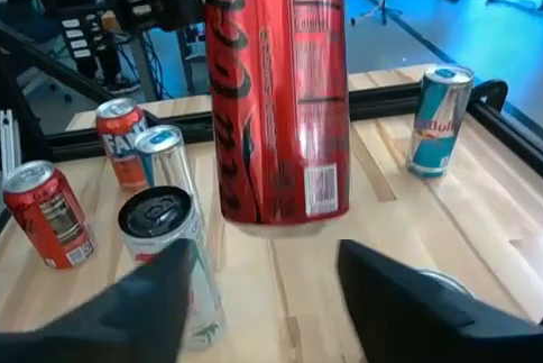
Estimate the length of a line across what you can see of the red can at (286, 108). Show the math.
Real span ≈ 5.7 cm
Endpoints: (212, 112), (348, 106)
Apparent span = √((348 - 212)² + (112 - 106)²) = 136 px
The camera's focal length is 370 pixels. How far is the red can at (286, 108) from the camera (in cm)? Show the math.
Depth = focal length · real span / apparent span = 370 · 5.7 / 136 = 15.5 cm
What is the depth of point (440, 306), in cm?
6.5
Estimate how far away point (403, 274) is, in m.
0.080
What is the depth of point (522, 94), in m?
2.152
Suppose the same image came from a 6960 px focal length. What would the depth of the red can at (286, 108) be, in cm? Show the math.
Depth = focal length · real span / apparent span = 6960 · 5.7 / 136 = 291.7 cm
